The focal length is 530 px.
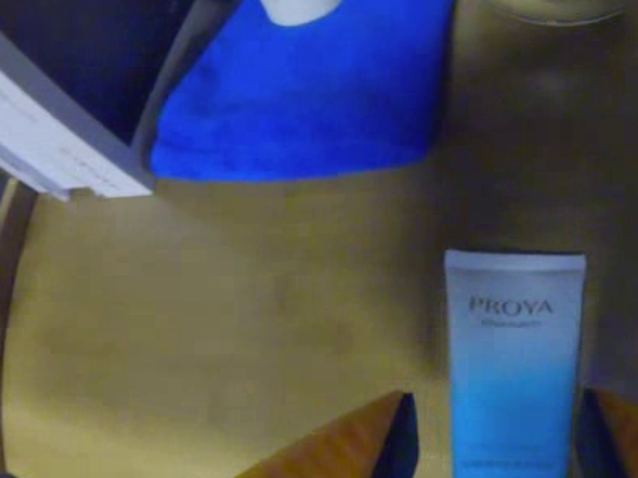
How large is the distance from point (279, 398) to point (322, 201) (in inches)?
3.50

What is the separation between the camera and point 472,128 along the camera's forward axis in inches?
7.76

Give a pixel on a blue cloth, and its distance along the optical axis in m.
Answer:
(323, 62), 0.220 m

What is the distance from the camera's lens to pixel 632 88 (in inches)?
6.94

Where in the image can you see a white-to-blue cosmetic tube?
(513,413)

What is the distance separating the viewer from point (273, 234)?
21.4cm

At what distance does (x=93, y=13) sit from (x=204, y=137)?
89 millimetres

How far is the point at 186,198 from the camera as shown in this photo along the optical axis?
24.1cm

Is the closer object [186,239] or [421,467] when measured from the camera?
[421,467]

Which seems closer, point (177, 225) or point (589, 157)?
point (589, 157)

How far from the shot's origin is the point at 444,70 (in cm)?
21.2

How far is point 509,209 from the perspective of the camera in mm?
179

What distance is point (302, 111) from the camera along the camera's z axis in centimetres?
21.4

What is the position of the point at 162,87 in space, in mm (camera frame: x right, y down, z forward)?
(-88, -85, 259)

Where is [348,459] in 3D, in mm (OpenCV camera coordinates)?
(3, 59, 115)

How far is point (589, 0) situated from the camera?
0.182m

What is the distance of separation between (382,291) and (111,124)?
0.496ft

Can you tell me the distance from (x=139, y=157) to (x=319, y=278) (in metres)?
0.118
